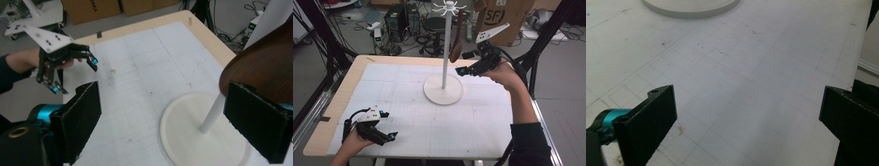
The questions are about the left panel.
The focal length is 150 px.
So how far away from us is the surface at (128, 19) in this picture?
181.6 cm

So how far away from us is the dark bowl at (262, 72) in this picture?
12.8 cm

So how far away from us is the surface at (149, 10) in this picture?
191.0 cm

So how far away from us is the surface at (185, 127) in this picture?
36.5 cm

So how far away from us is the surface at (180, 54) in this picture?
52.5 cm

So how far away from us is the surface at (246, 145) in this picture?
33.0 cm

